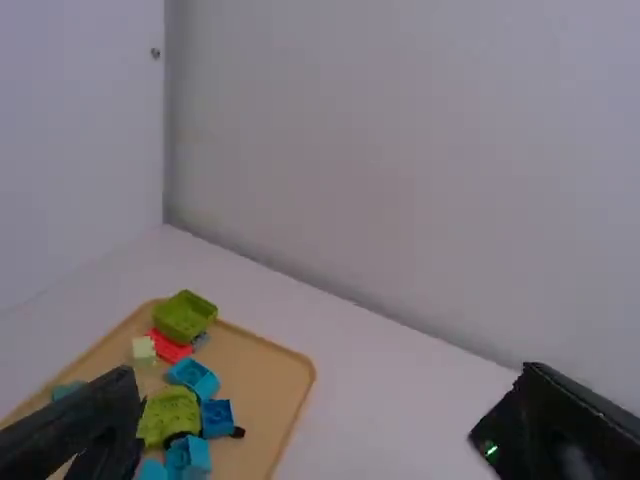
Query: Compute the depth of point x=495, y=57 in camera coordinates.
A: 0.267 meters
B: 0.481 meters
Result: B
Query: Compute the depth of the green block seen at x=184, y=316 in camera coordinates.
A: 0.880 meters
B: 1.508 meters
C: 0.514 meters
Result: C
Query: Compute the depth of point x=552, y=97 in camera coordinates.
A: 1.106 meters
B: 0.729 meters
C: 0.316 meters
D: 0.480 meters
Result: D
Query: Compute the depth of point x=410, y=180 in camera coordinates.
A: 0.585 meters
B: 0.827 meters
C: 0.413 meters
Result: A
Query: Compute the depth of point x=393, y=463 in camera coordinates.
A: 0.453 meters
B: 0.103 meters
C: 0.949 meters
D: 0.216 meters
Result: A
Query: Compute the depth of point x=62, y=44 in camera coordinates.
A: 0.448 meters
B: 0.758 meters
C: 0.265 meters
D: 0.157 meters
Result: A
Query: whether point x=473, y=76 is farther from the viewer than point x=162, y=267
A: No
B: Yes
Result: A
